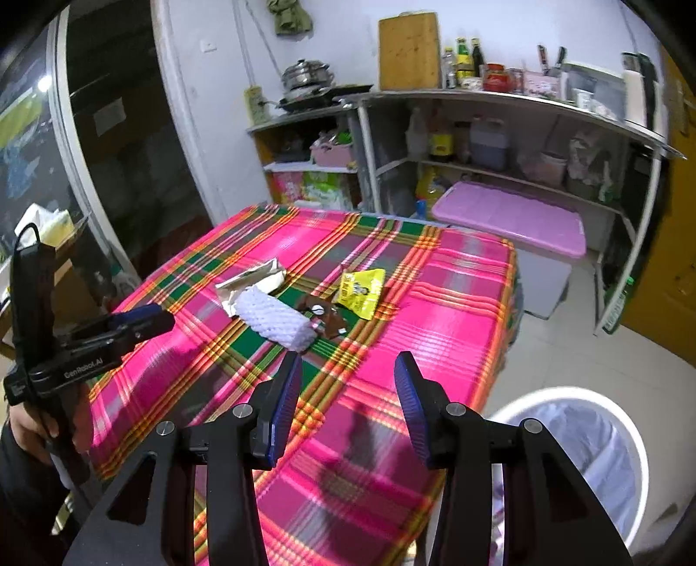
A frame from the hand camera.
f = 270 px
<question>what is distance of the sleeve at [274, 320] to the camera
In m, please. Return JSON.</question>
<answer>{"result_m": 0.26}</answer>
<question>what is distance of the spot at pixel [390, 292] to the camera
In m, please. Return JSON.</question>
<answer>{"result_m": 0.30}</answer>
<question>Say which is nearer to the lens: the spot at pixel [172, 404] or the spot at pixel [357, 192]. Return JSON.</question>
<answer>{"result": "spot at pixel [172, 404]"}</answer>
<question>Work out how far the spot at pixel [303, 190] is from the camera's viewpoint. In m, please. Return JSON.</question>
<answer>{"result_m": 1.37}</answer>
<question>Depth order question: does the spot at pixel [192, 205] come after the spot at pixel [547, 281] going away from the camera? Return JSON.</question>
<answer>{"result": true}</answer>
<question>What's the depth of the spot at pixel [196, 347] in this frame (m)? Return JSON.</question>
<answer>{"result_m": 0.29}</answer>
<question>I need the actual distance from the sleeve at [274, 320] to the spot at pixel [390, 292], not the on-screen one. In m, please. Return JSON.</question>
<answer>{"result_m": 0.13}</answer>
